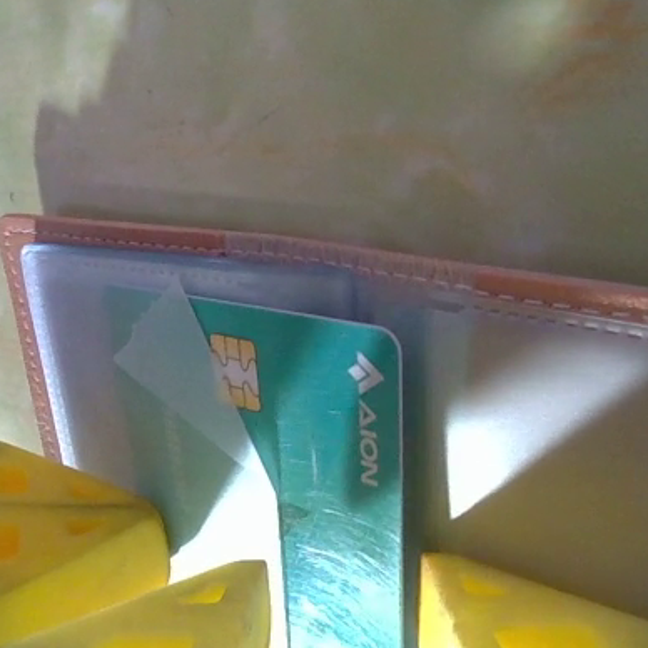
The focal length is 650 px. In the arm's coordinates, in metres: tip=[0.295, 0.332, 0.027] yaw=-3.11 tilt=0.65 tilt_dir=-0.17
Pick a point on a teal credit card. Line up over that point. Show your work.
Teal credit card: at (314, 383)
Going straight down, the gripper lands at: (346, 586)
Offset right in the image ≈ -0.003 m
Offset up in the image ≈ 0.031 m
Image right, in the arm's axes = (cos(yaw), sin(yaw)) = (cos(-3.11), sin(-3.11)) = (-1.000, -0.032)
Image up, in the arm's axes = (-sin(yaw), cos(yaw)) = (0.032, -1.000)
Move = offset right × image right + offset up × image up = -0.003 × (-1.000, -0.032) + 0.031 × (0.032, -1.000) = (0.004, -0.031) m
New position = tip + move = (0.295, 0.332) + (0.004, -0.031) = (0.299, 0.301) m
Distance to move = √(0.004² + (-0.031)²) = 0.031 m
Lined up to begin with (within 0.02 m)? 0.031 ≥ 0.02, so no
